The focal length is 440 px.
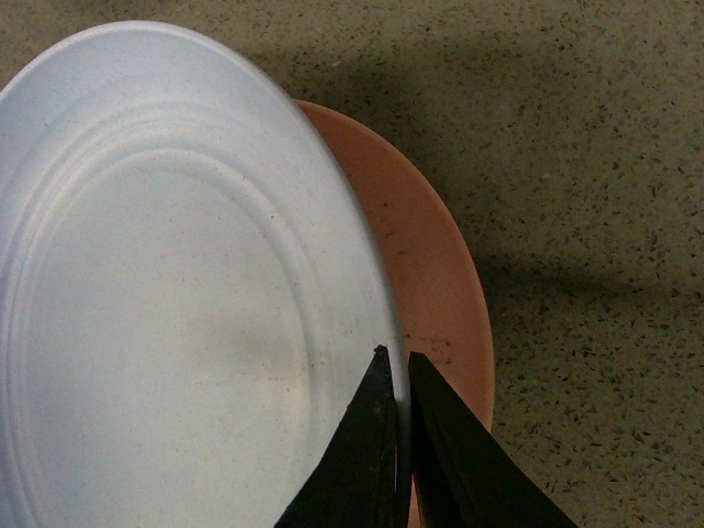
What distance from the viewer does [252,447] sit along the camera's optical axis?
13.1cm

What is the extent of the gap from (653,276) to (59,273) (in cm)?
22.7

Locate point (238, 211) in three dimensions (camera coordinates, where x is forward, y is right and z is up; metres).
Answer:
(0.138, -0.036, 0.018)

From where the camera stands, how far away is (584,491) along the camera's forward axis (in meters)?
0.154

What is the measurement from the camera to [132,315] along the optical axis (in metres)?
0.154

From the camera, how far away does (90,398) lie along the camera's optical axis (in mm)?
162

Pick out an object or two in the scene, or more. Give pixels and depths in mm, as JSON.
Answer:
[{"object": "pink plate", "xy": [435, 286], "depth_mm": 162}, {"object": "light blue plate", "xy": [165, 308], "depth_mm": 147}]

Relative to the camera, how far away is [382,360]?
0.093m

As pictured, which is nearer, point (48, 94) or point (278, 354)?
point (278, 354)

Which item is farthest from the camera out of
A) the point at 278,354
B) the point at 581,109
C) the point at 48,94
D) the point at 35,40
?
the point at 35,40

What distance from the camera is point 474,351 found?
150 millimetres

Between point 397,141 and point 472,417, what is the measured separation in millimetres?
153

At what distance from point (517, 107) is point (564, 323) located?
9.5cm

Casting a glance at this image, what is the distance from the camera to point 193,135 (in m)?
0.144

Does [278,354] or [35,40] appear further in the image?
[35,40]

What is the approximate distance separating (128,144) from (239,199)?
5.6 cm

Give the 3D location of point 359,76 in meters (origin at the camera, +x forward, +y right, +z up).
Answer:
(0.220, 0.003, 0.097)

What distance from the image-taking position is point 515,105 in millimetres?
191
